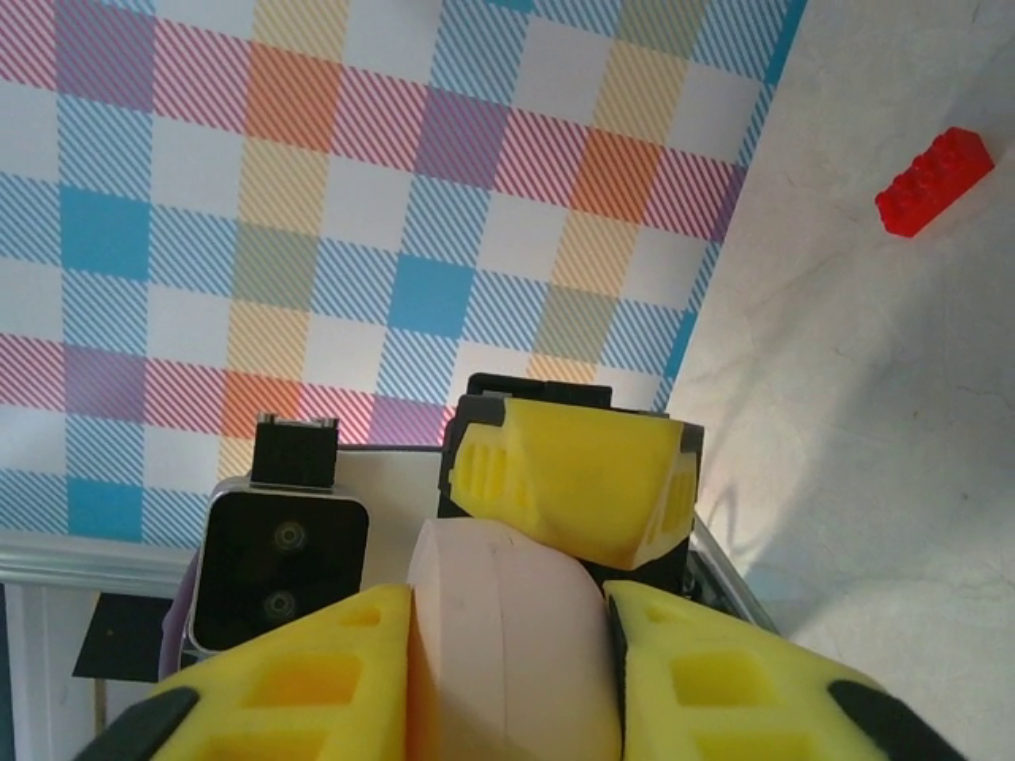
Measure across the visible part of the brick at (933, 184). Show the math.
Actual size ≈ 3.7 cm
Edges: (913, 160), (951, 205)
Size in pixels = √((951 − 913)² + (205 − 160)²) = 59 px
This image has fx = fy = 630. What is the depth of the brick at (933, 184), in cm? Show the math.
Depth = focal length × actual size / size in pixels = 630 × 3.7 / 59 = 39.5 cm
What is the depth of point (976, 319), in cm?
36.4
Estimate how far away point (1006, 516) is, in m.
0.329
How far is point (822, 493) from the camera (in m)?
0.464
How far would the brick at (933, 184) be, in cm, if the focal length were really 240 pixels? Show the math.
Depth = focal length × actual size / size in pixels = 240 × 3.7 / 59 = 15.1 cm
